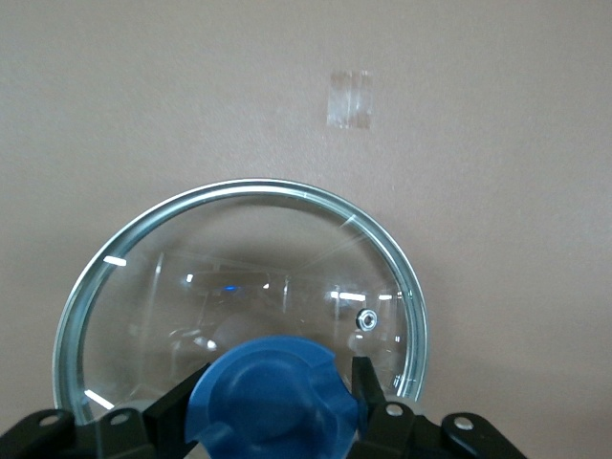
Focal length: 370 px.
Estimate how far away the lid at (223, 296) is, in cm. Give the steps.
True size ~ 17.9 cm
Edge pixels: (65, 308), (417, 282)
Size in pixels = sqrt((417 - 65)**2 + (308 - 282)**2) = 353 px
Distance from the camera = focal length * true size / size in pixels = 370 * 17.9 / 353 = 18.8 cm
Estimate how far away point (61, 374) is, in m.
0.182
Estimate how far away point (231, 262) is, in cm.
19.2
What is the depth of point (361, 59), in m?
0.197
